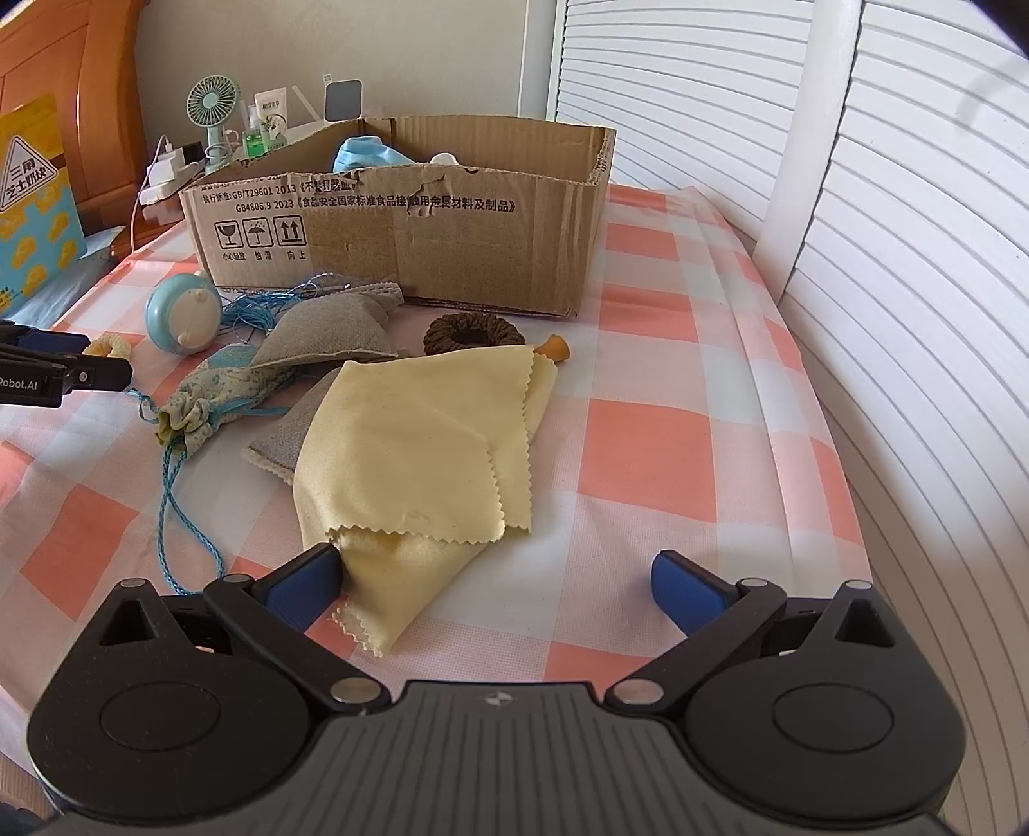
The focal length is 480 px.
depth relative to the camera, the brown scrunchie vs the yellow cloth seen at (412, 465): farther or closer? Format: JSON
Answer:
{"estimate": "farther"}
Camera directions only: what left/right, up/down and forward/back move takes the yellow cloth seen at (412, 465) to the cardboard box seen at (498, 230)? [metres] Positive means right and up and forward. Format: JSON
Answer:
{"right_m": 0.028, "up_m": 0.109, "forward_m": 0.062}
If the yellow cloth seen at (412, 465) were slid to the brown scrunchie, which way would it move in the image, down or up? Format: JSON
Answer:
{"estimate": "up"}
